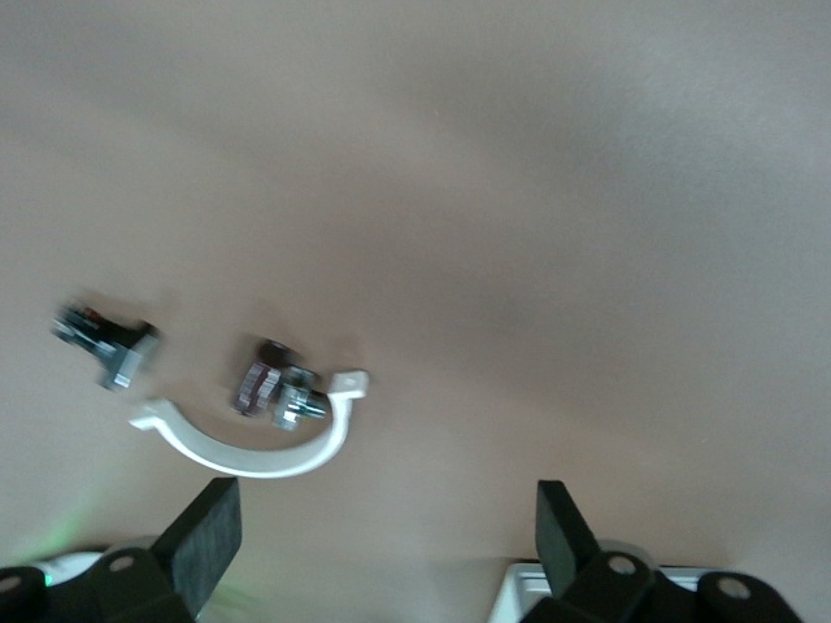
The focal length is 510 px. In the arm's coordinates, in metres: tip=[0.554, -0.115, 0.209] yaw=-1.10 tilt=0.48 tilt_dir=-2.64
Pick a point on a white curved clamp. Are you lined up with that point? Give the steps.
White curved clamp: pixel (260, 453)
Where the gripper would land: (397, 238)
Gap right in the picture ~ -0.137 m
Gap up in the picture ~ -0.213 m
Picture right, in the arm's axes = (cos(yaw), sin(yaw)) = (cos(-1.10), sin(-1.10)) = (0.454, -0.891)
Picture up, in the arm's axes = (-sin(yaw), cos(yaw)) = (0.891, 0.454)
Move = gap right * picture right + gap up * picture up = -0.137 * (0.454, -0.891) + (-0.213) * (0.891, 0.454) = (-0.252, 0.025) m
Goal = tip + move = (0.554, -0.115) + (-0.252, 0.025) = (0.302, -0.090) m
Length of the move = sqrt((-0.252)**2 + 0.025**2) = 0.253 m
Lined up (within 0.02 m)? 0.253 >= 0.02, so no
